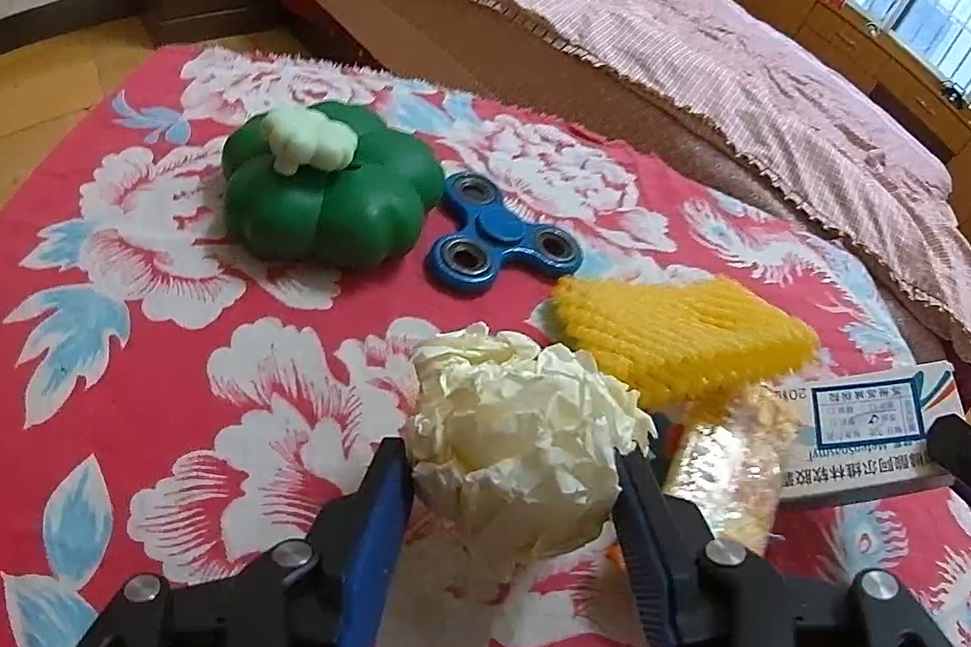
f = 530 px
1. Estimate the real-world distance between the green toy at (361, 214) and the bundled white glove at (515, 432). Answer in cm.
11.3 centimetres
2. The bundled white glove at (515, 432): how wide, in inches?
1.8 inches
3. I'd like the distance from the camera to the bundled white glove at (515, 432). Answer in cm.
10.3 centimetres
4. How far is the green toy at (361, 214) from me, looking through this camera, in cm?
18.1 centimetres
